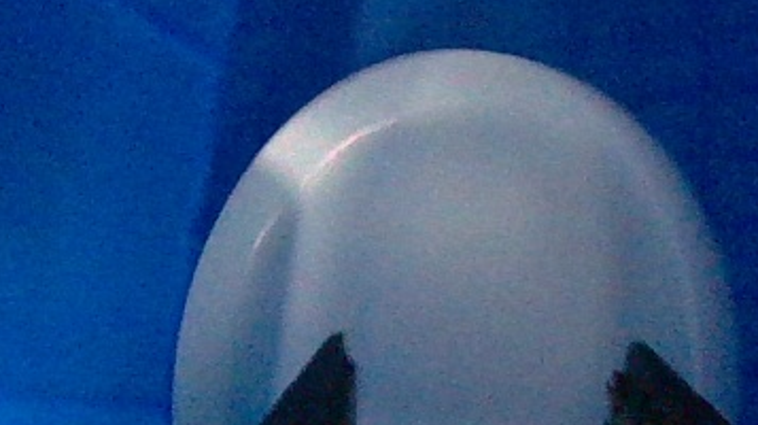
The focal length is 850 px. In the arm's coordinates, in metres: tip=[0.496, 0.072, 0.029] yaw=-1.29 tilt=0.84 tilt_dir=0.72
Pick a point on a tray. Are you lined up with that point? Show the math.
Tray: pixel (453, 215)
Where the gripper would land if lowered straight down: (684, 363)
Gap right in the picture ≈ -0.071 m
Gap up in the picture ≈ 0.046 m
Picture right, in the arm's axes = (cos(yaw), sin(yaw)) = (cos(-1.29), sin(-1.29)) = (0.277, -0.961)
Picture up, in the arm's axes = (-sin(yaw), cos(yaw)) = (0.961, 0.277)
Move = gap right × picture right + gap up × picture up = -0.071 × (0.277, -0.961) + 0.046 × (0.961, 0.277) = (0.025, 0.081) m
Target = tip + move = (0.496, 0.072) + (0.025, 0.081) = (0.521, 0.153) m
Distance to move = √(0.025² + 0.081²) = 0.085 m
Lined up (within 0.02 m)? 0.085 ≥ 0.02, so no
